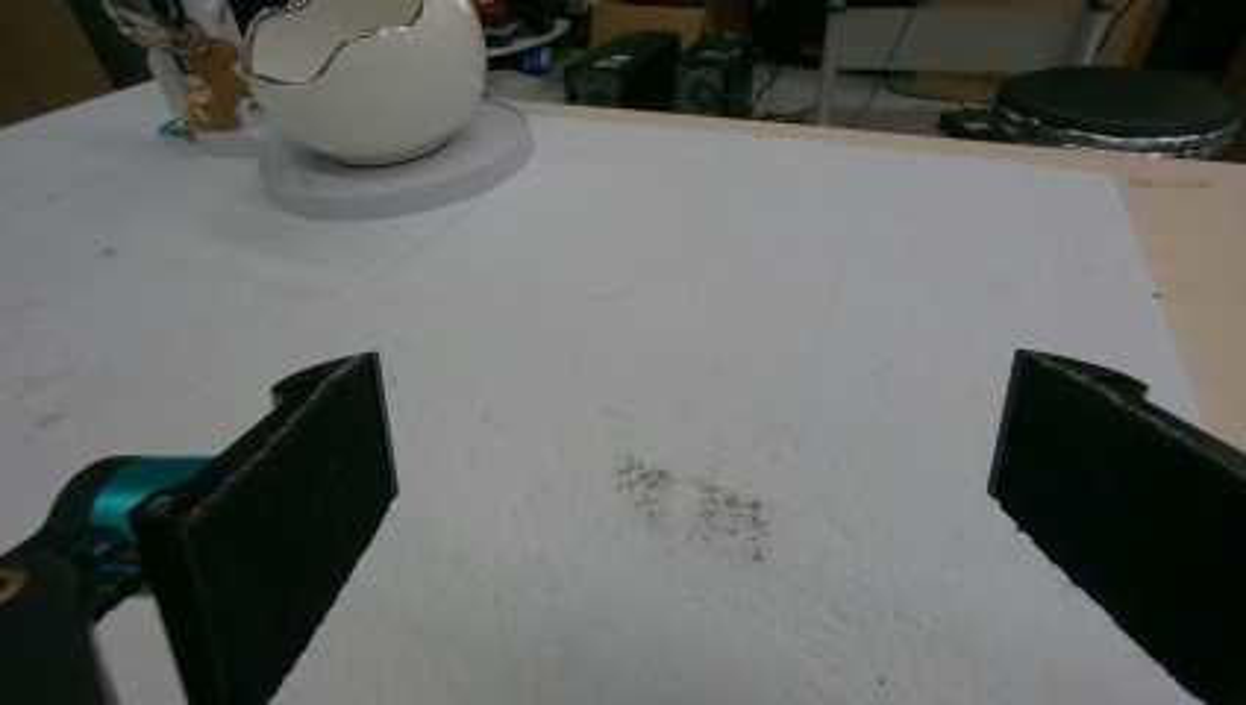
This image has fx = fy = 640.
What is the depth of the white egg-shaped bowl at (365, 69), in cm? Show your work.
Real size ≈ 12.1 cm
Opposite edges: (251, 82), (483, 82)
Size in the image = 483 − 251 = 232 px
Distance = focal length × real size ÷ size in the image = 640 × 12.1 ÷ 232 = 33.4 cm
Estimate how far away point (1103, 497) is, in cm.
6.9
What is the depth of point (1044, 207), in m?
0.322
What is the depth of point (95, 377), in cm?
25.7
